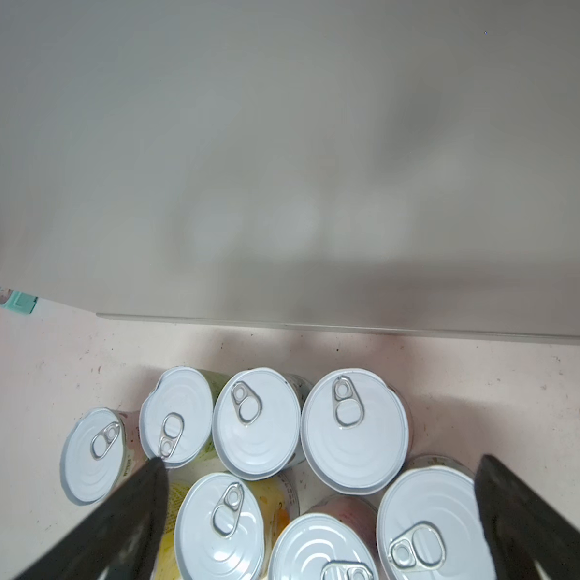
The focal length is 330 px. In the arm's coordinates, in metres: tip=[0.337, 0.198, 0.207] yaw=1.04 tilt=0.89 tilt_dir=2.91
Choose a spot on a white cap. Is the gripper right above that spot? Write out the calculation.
White cap: at (355, 421)
Where the gripper would land: (383, 446)
Offset right in the image ≈ -0.018 m
Offset up in the image ≈ 0.015 m
Image right, in the arm's axes = (cos(yaw), sin(yaw)) = (cos(1.04), sin(1.04)) = (0.506, 0.862)
Image up, in the arm's axes = (-sin(yaw), cos(yaw)) = (-0.862, 0.506)
Move = offset right · image right + offset up · image up = -0.018 · (0.506, 0.862) + 0.015 · (-0.862, 0.506) = (-0.022, -0.008) m
New position = tip + move = (0.337, 0.198) + (-0.022, -0.008) = (0.315, 0.190) m
Distance to move = √((-0.022)² + (-0.008)²) = 0.023 m
Lined up (within 0.02 m)? 0.023 ≥ 0.02, so no
